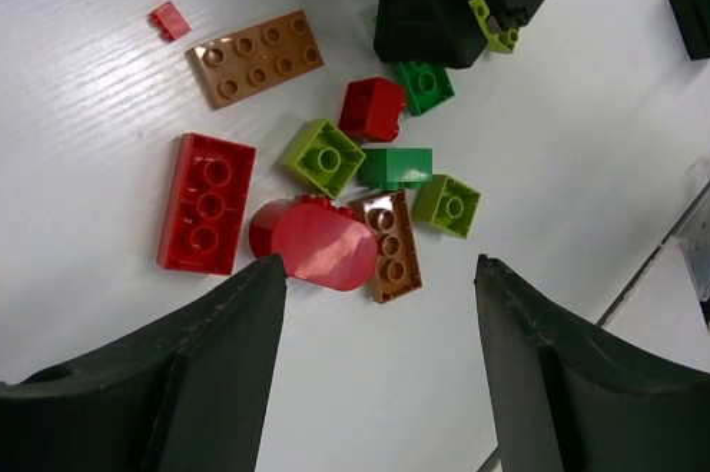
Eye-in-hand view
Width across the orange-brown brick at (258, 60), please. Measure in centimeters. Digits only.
3.1
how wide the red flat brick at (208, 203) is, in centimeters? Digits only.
3.6
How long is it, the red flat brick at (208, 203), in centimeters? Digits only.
6.4
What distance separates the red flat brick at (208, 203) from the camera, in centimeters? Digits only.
26.7
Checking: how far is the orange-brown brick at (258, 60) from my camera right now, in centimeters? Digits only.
28.4
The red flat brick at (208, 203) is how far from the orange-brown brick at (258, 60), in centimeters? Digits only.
7.7
